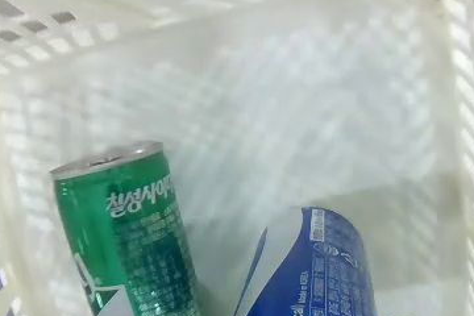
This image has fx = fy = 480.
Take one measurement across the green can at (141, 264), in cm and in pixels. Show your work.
Actual size ≈ 4.8 cm
Endpoints: (81, 280), (188, 252)
Size in the image = √((188 − 81)² + (280 − 252)²) = 111 px
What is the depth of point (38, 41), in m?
0.17
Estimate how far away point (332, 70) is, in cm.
20.3
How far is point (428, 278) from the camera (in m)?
0.23
